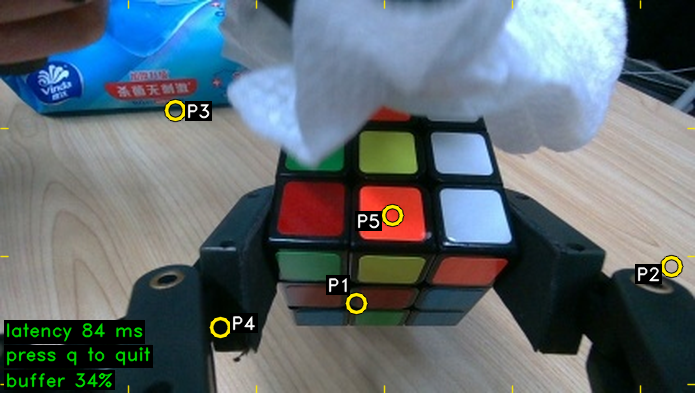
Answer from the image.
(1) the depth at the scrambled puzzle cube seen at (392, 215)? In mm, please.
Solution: 81
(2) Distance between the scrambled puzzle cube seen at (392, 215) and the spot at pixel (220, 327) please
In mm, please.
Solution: 43
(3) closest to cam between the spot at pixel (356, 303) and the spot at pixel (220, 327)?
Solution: spot at pixel (220, 327)
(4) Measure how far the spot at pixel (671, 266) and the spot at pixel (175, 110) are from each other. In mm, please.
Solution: 354
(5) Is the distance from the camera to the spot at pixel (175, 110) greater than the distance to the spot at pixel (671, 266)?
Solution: Yes.
